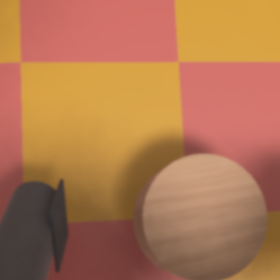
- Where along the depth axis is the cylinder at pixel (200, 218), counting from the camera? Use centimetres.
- 15.1 cm
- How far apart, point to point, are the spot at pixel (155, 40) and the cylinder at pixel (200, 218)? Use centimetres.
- 6.3 cm
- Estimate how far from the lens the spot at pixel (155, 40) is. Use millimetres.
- 181 mm
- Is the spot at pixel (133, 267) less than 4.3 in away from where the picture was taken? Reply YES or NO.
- NO
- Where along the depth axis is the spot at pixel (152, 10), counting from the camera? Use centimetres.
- 18.3 cm
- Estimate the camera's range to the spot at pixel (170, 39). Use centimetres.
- 18.2 cm
